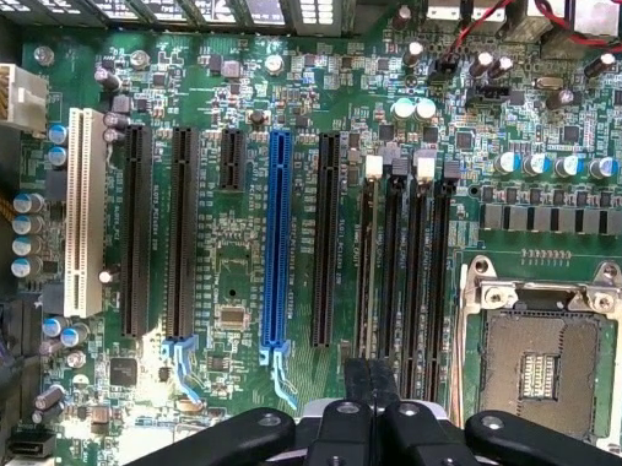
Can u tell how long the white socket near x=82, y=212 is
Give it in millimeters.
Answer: 84 mm
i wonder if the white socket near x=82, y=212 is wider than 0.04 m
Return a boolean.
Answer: False
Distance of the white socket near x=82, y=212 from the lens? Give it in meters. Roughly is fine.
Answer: 0.19 m
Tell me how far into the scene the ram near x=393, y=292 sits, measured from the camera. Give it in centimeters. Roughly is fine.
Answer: 21 cm
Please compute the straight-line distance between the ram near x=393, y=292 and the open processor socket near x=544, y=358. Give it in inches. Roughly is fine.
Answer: 3 in
